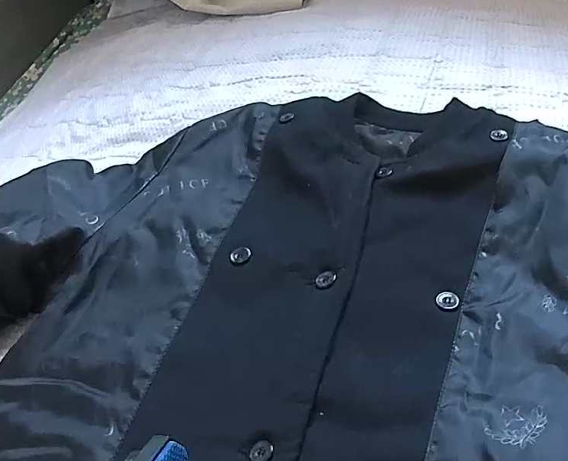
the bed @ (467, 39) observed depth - 0.567 m
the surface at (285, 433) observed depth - 0.241 m
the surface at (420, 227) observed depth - 0.335 m
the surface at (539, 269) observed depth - 0.276 m
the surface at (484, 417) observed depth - 0.212 m
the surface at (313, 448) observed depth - 0.230 m
